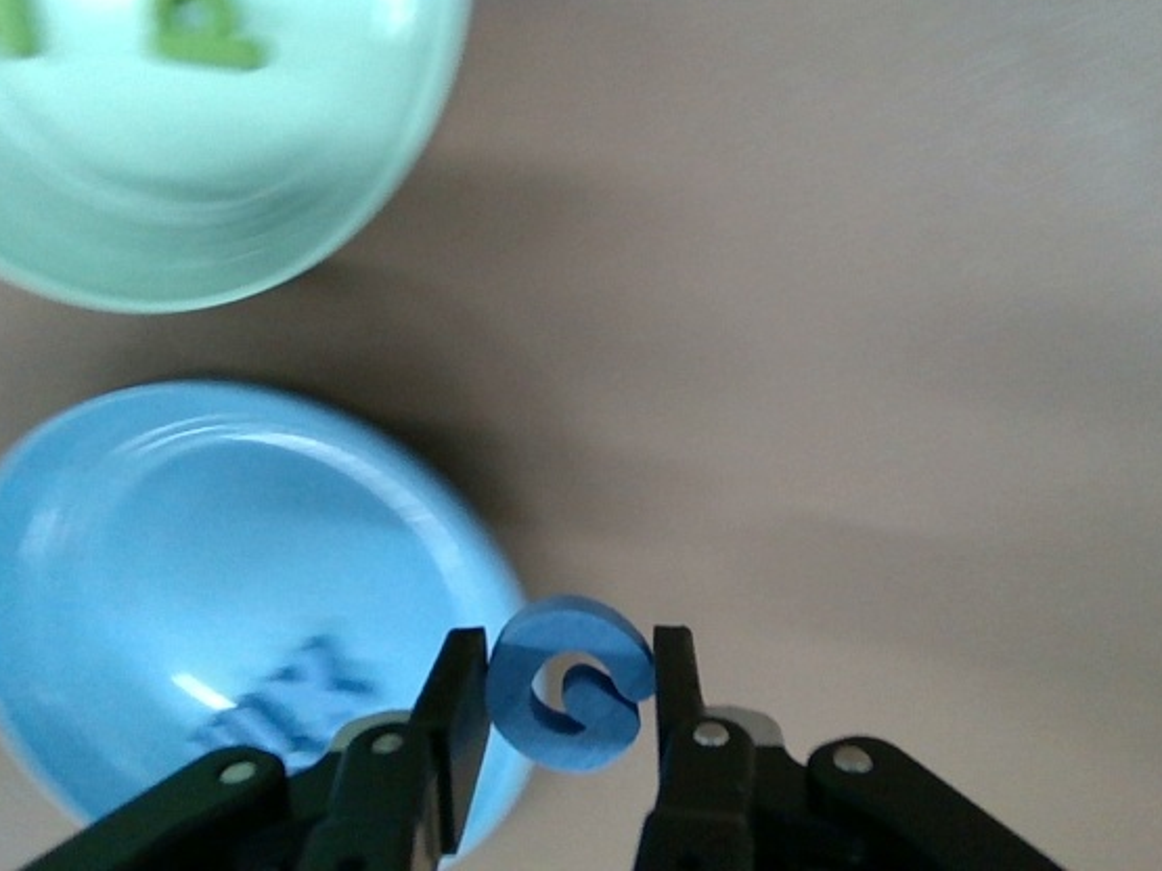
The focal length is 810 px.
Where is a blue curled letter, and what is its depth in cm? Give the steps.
Location: (583, 740)
Edges: (492, 653), (637, 709)
Span in pixels = √((637 − 492)² + (709 − 653)²) = 155 px
Real span ≈ 2.9 cm
Depth = focal length × real span ÷ span in pixels = 810 × 2.9 ÷ 155 = 15.2 cm
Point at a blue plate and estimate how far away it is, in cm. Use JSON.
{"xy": [202, 566], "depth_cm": 28.8}
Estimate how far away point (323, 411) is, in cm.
25.9
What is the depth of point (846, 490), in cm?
25.8
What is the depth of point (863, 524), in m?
0.260
